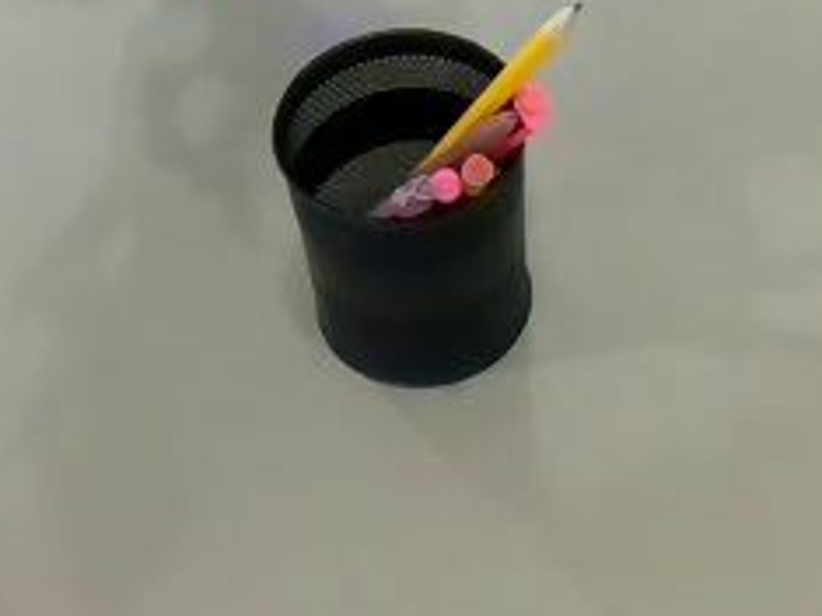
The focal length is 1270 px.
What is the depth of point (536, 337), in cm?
46.5
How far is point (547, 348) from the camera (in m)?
0.462
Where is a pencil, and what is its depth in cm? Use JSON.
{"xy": [501, 96], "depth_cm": 36.0}
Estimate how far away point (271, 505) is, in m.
0.448
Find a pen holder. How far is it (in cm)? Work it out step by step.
Position in the image: (424, 299)
Opposite edges: (369, 35), (454, 378)
Size in pixels = sqrt((454 - 369)^2 + (378 - 35)^2) = 353 px
True size: about 12.5 cm
Depth = focal length * true size / size in pixels = 1270 * 12.5 / 353 = 45.0 cm
